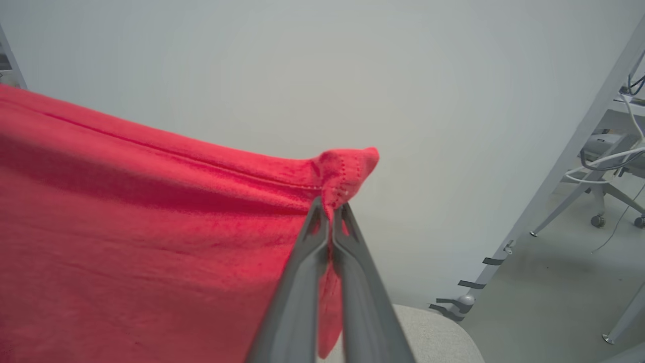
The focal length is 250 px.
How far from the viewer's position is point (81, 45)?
1.561ft

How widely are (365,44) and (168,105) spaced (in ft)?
1.364

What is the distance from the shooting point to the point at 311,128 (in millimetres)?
482

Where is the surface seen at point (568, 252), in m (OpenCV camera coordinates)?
(1.362, 0.395, 1.309)

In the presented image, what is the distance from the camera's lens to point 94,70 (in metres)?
0.502

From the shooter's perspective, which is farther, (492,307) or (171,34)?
(492,307)

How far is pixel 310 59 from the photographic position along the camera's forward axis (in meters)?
0.419

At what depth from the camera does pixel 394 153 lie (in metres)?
0.475

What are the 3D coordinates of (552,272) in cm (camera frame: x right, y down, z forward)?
(113.0, 45.0, 116.8)

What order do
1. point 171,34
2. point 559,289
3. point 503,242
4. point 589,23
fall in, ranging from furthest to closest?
point 559,289
point 503,242
point 171,34
point 589,23

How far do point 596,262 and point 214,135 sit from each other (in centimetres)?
193.8

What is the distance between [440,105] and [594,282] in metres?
1.476

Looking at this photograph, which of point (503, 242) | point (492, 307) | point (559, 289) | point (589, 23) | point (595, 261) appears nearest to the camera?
point (589, 23)

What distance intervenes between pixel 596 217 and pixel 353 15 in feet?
7.301

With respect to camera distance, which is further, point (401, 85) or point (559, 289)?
point (559, 289)

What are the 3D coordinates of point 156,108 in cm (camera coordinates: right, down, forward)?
(-35.6, -15.6, 52.2)

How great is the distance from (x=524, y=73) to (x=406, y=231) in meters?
0.364

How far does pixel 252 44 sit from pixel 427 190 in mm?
431

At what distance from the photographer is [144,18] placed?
0.432 m

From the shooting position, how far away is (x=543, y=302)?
1014mm

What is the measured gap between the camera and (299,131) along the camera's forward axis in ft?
1.603

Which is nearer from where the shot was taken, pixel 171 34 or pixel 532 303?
pixel 171 34

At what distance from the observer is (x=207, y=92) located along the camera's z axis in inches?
18.93
